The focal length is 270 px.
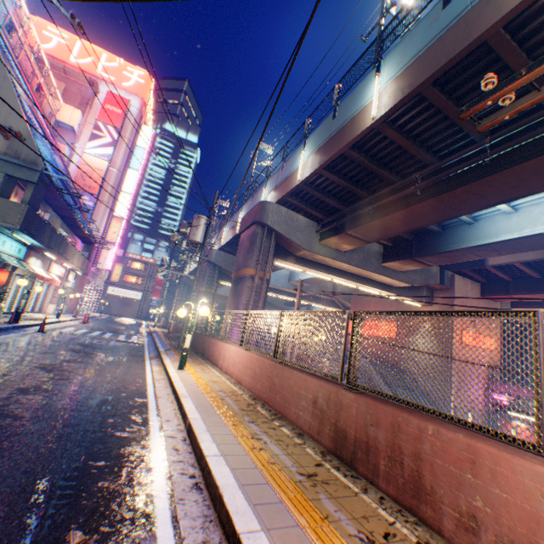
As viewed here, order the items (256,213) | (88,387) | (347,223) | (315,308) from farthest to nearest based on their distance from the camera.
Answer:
(315,308), (256,213), (347,223), (88,387)

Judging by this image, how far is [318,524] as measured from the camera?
2586mm

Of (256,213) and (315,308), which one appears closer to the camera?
(256,213)

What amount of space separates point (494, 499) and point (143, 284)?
6174cm

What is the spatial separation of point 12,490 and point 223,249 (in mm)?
28023

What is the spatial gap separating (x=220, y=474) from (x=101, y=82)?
4582 centimetres

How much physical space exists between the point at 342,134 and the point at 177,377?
10.9 metres

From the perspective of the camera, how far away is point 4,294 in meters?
14.9

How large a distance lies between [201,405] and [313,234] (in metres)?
13.5

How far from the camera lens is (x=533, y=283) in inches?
805

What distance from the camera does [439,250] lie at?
15703mm

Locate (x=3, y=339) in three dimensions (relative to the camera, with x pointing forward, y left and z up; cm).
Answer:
(984, 971, -245)

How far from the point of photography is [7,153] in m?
12.4

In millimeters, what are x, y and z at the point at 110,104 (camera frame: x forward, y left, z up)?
(33594, 19999, 20629)

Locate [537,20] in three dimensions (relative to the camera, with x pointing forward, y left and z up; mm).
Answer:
(6230, -6084, 5753)

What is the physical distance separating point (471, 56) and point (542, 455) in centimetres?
926

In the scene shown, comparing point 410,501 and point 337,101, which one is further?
point 337,101

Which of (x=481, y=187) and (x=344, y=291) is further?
(x=344, y=291)

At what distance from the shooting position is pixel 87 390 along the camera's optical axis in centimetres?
590

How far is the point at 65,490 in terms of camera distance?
274 centimetres

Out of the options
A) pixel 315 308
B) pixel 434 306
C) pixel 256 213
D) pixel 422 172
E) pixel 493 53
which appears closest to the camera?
pixel 493 53

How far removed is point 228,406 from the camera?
5.83 metres

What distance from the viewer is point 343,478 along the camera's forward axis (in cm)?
359
